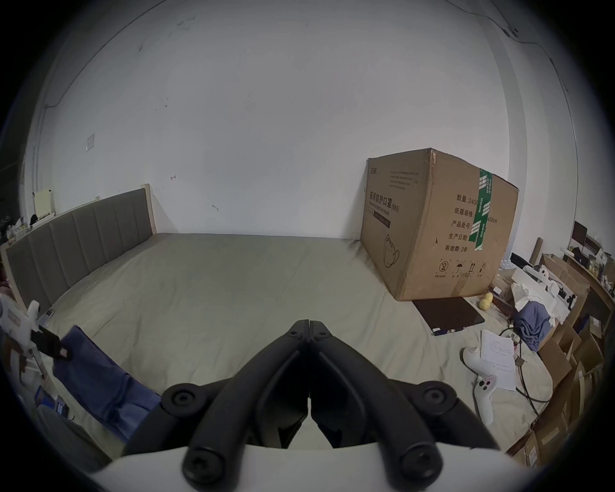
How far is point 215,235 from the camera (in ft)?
3.450

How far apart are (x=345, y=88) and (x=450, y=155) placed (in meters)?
0.780

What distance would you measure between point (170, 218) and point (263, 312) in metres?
1.112

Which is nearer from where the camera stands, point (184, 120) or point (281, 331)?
point (281, 331)

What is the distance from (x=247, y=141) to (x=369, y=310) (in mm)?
1043

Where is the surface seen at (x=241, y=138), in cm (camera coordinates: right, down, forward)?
(-38.1, -62.7, 89.7)

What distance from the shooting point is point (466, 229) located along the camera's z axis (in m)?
0.448

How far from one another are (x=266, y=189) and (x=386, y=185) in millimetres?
659

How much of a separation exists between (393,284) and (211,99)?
1.390 metres

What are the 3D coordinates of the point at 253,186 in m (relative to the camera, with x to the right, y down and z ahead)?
(-0.319, -0.356, 1.010)

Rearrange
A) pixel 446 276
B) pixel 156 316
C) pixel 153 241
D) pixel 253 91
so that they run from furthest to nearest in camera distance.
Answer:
pixel 153 241 → pixel 253 91 → pixel 446 276 → pixel 156 316

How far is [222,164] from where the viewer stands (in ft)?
3.128

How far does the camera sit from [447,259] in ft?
1.618

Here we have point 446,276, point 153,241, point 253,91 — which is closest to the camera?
point 446,276

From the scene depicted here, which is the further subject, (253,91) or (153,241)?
(153,241)

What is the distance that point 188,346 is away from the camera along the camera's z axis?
341 millimetres

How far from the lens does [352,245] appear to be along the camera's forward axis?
1007 millimetres

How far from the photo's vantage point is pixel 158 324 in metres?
0.373

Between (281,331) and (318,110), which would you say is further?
(318,110)

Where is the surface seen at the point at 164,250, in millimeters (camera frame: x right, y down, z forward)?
(-794, 22, 816)

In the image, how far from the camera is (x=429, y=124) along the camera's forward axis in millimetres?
815

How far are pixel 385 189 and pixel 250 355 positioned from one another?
0.771m

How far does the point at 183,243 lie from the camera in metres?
0.921
